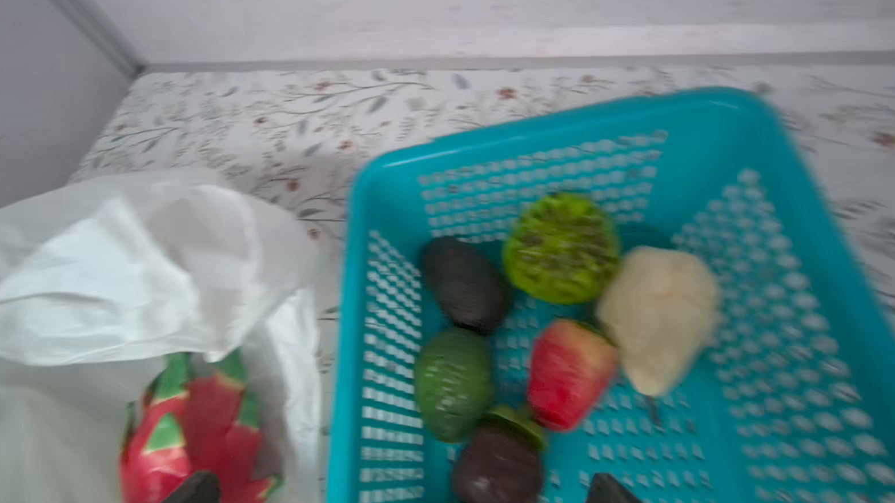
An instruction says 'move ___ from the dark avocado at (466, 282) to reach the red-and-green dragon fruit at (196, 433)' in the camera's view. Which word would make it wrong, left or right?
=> Right.
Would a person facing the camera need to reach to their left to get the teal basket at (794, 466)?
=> Yes.
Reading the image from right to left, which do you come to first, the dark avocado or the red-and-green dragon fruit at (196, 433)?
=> The dark avocado.
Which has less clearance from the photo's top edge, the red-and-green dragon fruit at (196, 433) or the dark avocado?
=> The dark avocado.
